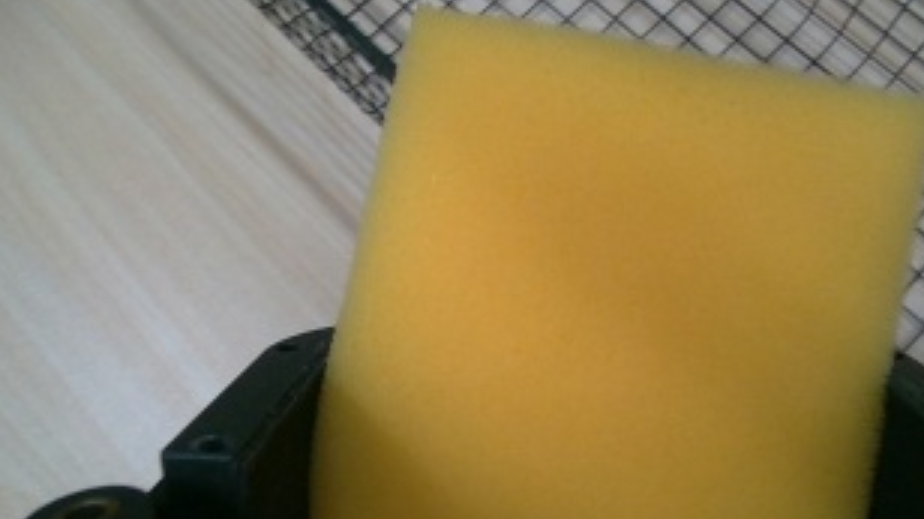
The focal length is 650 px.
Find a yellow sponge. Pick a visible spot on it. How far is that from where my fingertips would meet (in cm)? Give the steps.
Where the fingertips would meet: pixel (563, 355), depth ≈ 11.2 cm
Yellow sponge: pixel (604, 385), depth ≈ 7.7 cm
Ahead = object depth - fingertip depth = 7.7 - 11.2 = -3.5 cm
Right of the fingertips ≈ 0.2 cm
Down from the fingertips ≈ 0.2 cm
Total distance = √(ahead² + right² + down²) = √((-3.5)² + 0.2² + 0.2²) = 3.5 cm
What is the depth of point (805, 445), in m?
0.08
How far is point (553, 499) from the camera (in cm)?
7.8
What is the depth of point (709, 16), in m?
0.24
